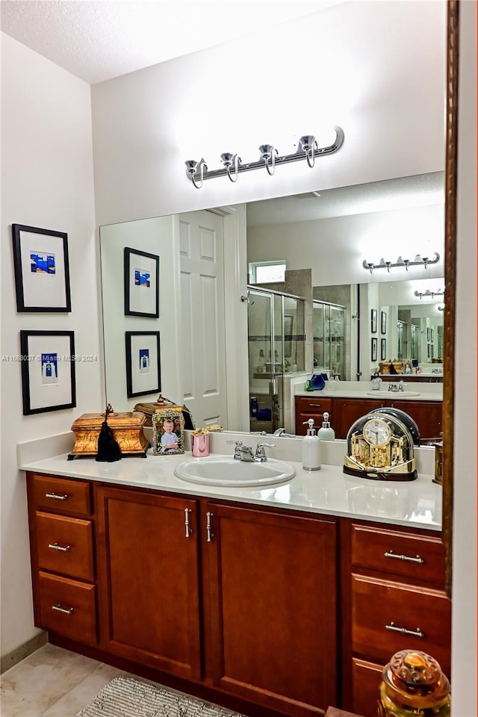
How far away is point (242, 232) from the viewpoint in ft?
7.73

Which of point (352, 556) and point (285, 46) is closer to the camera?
point (352, 556)

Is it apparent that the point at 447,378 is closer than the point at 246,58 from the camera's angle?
Yes

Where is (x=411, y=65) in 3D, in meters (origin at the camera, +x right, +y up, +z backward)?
(0.67, 1.14, -1.91)

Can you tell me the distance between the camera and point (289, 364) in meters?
2.29

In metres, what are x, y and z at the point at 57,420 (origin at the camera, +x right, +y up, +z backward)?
(-0.93, -0.32, -2.52)

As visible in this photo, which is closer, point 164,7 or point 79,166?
point 164,7

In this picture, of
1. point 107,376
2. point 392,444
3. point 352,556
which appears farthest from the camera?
point 107,376

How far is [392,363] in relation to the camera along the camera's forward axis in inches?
81.9

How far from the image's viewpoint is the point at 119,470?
2.21 meters

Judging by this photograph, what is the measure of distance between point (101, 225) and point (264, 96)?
3.63ft

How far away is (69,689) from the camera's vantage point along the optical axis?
6.84 feet

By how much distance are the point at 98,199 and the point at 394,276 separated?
1666 mm

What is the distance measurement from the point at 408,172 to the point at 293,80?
0.68 metres

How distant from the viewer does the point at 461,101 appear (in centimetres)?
43

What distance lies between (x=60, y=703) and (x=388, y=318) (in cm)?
209

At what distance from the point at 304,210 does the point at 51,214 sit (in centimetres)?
127

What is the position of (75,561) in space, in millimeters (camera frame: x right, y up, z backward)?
(-739, -915, -2215)

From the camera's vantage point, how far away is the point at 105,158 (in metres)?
2.69

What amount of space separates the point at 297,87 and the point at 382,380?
133 cm

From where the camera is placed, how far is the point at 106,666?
2.23 metres

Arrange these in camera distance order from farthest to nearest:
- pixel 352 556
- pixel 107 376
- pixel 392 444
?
1. pixel 107 376
2. pixel 392 444
3. pixel 352 556

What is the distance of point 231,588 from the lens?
6.00ft
